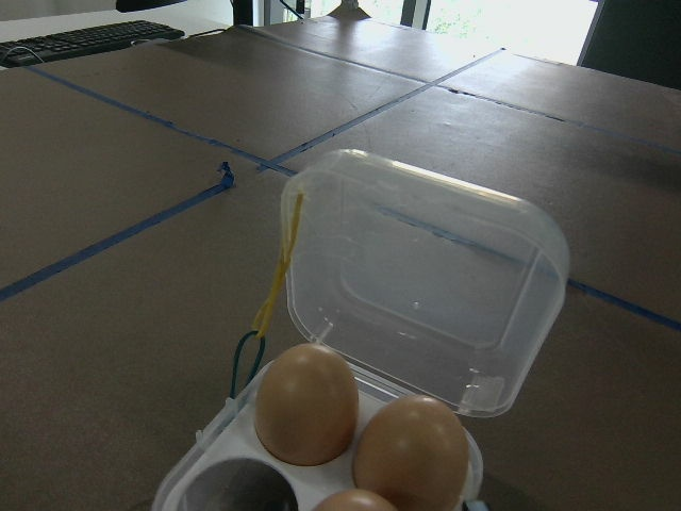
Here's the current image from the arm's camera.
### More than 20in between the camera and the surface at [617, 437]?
no

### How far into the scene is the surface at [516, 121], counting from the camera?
The camera is 0.671m from the surface at [516, 121].

